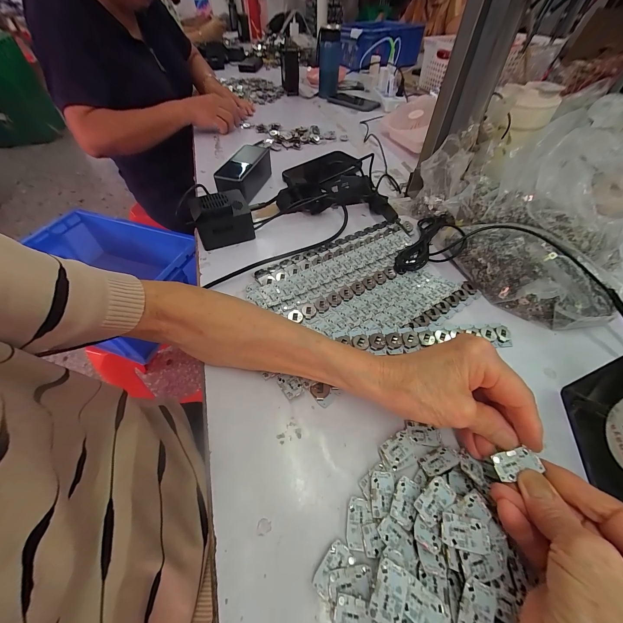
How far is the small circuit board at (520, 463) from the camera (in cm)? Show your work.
Edges: (495, 472), (539, 458)
Physical size ≈ 3.3 cm
Apparent size = √((539 - 495)² + (472 - 458)²) = 46 px
Focal length ≈ 270 px
Distance from the camera = focal length · physical size / apparent size = 270 · 3.3 / 46 = 19.4 cm
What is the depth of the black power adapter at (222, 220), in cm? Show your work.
Edges: (195, 226), (250, 212)
Physical size ≈ 8.2 cm
Apparent size = √((250 - 195)² + (226 - 212)²) = 57 px
Distance from the camera = focal length · physical size / apparent size = 270 · 8.2 / 57 = 38.8 cm
